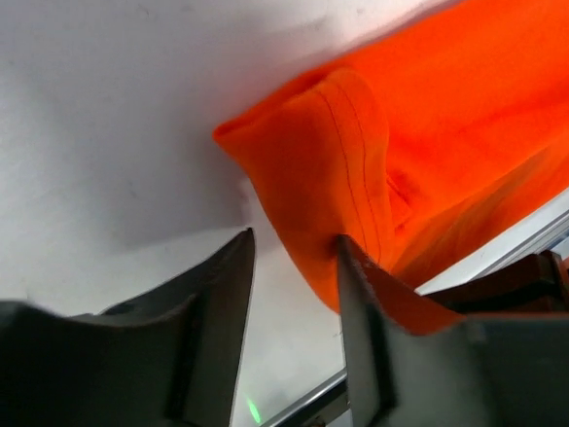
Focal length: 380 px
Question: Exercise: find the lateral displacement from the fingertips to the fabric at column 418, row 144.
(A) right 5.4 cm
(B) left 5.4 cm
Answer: (A) right 5.4 cm

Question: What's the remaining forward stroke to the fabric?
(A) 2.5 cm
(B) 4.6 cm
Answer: (B) 4.6 cm

